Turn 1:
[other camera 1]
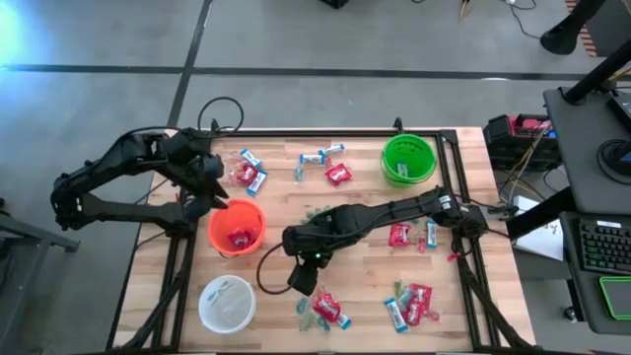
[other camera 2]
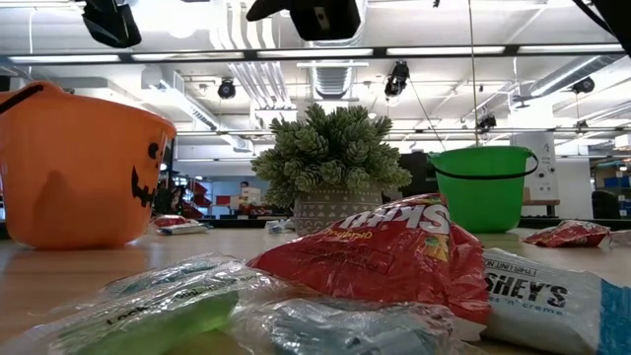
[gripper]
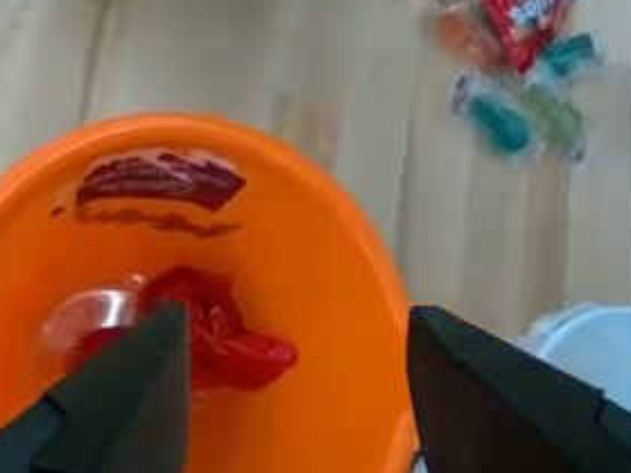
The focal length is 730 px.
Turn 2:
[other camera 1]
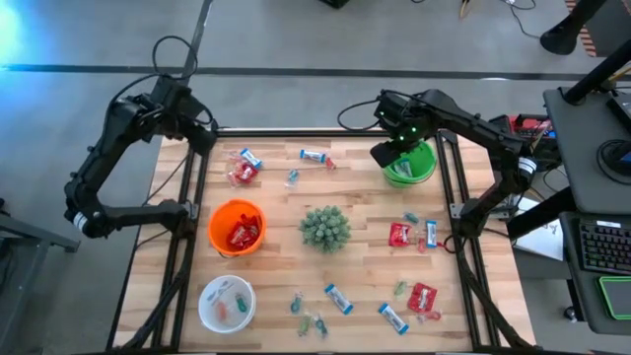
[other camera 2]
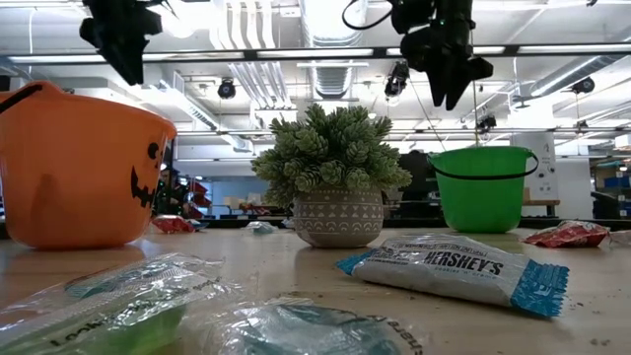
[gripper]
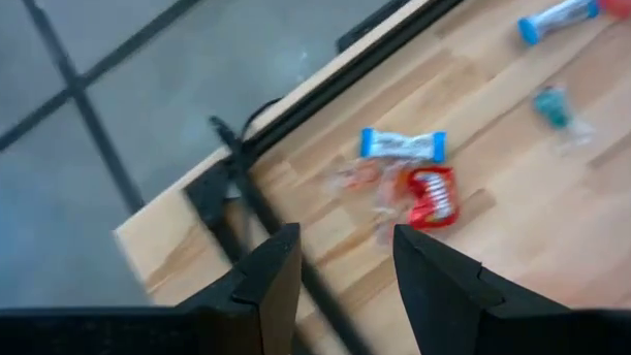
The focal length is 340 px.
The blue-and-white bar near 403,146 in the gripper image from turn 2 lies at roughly thirty-seven centimetres from the camera.
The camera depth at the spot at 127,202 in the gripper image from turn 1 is twenty-eight centimetres.
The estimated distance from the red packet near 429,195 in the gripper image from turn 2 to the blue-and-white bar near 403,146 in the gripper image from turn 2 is six centimetres.
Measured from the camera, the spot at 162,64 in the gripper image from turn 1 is thirty-eight centimetres away.
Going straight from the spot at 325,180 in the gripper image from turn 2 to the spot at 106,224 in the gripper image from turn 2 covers one hundred thirty-two centimetres.
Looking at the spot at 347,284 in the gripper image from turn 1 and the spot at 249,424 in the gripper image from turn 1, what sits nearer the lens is the spot at 347,284 in the gripper image from turn 1.
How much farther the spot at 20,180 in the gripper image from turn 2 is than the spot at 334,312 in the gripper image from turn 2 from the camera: one hundred thirteen centimetres.
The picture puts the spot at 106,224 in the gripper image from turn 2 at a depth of one hundred thirty-seven centimetres.
